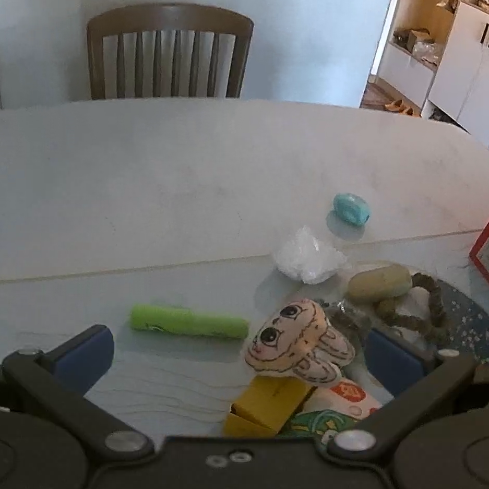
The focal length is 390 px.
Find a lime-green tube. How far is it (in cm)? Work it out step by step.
Pixel: (164, 319)
Edge pixels: (130, 316), (248, 328)
Size in pixels = sqrt((248 - 130)^2 + (328 - 316)^2) = 119 px
Actual size: about 8.0 cm
Distance = focal length * actual size / size in pixels = 390 * 8.0 / 119 = 26.2 cm
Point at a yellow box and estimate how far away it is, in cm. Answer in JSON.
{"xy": [260, 413], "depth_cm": 19.5}
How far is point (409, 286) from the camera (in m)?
0.289
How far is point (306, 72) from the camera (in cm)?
126.0
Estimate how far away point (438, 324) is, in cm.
29.3
